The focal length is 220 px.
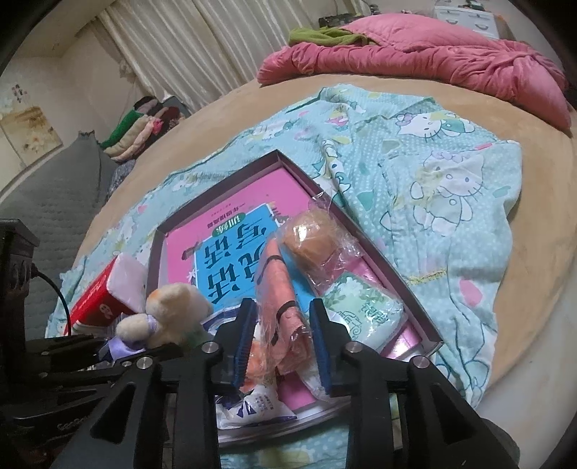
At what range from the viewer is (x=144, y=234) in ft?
1.386

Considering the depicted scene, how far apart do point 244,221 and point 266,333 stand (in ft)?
0.542

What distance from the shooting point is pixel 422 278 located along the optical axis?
0.481ft

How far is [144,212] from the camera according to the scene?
50.2cm

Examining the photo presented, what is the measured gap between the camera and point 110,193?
3.520 ft

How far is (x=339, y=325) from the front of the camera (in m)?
0.093

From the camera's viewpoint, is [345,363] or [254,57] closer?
[345,363]

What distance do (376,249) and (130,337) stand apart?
0.177 m

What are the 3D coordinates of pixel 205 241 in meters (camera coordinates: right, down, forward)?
(-0.105, -0.008, 0.281)

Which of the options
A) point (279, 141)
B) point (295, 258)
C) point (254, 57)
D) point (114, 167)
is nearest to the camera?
point (295, 258)

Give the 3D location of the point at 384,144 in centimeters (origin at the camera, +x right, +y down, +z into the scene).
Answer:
(13.2, -13.6, 25.1)

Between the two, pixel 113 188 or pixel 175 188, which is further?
pixel 113 188

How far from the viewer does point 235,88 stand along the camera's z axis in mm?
2163

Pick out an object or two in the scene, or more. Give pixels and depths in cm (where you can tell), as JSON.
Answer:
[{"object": "bagged brown bun", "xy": [310, 238], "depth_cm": 16.3}, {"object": "pink rolled cloth", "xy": [278, 285], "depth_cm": 13.7}, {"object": "Hello Kitty sheet", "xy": [433, 173], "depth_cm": 18.8}, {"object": "green tissue pack", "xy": [361, 307], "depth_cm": 12.8}, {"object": "pink quilt", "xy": [433, 61]}]

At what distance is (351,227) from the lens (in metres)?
0.168

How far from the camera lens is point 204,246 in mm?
276

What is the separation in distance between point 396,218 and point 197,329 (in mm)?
192

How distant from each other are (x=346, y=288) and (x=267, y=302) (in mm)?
52
